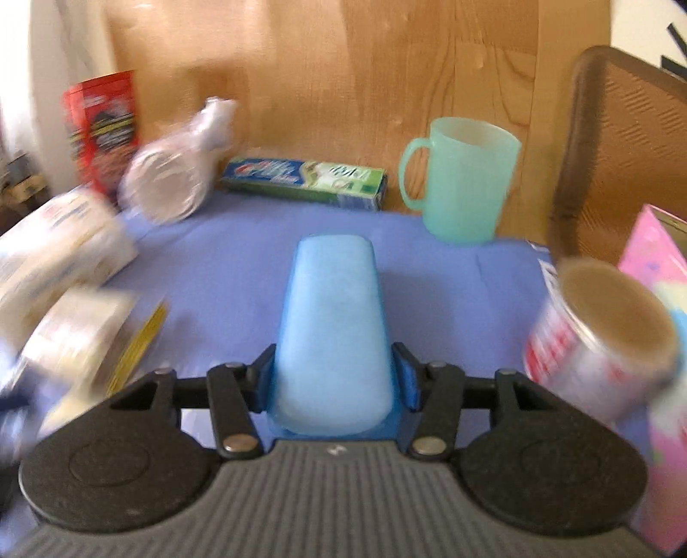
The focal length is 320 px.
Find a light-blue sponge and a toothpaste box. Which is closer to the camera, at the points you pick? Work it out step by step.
Light-blue sponge: at (332, 326), depth ≈ 12.4 cm
Toothpaste box: at (305, 183), depth ≈ 32.1 cm
Depths: 12.4 < 32.1
Closer: light-blue sponge
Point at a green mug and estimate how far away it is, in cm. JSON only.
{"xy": [462, 180], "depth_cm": 23.3}
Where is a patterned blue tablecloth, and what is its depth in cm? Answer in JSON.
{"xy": [241, 274], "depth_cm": 22.0}
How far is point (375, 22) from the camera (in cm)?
25.6
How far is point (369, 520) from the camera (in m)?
0.039
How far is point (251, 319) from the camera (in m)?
0.182
